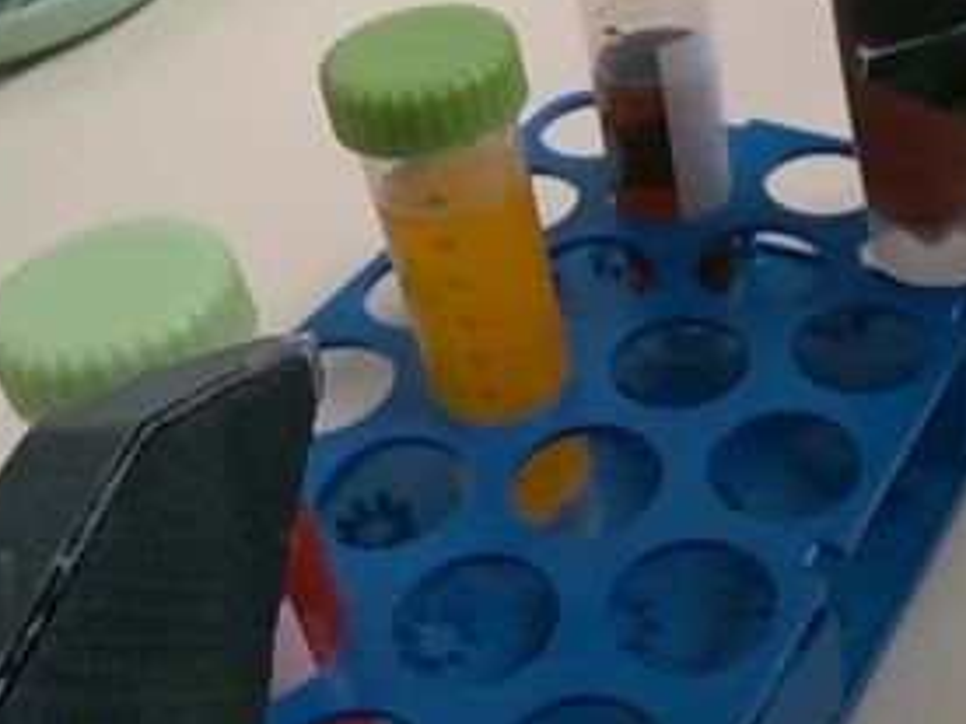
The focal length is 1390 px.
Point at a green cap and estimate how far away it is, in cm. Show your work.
Position in the image: (418, 82)
Edge pixels: (326, 105), (519, 57)
Size in the image = √((519 - 326)² + (105 - 57)²) = 199 px
Actual size ≈ 3.2 cm
Distance from the camera = focal length · actual size / size in the image = 1390 · 3.2 / 199 = 22.4 cm
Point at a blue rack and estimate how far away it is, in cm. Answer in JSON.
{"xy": [575, 711], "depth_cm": 21.1}
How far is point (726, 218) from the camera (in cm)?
30.7
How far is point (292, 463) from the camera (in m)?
0.09
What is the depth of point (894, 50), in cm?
24.7
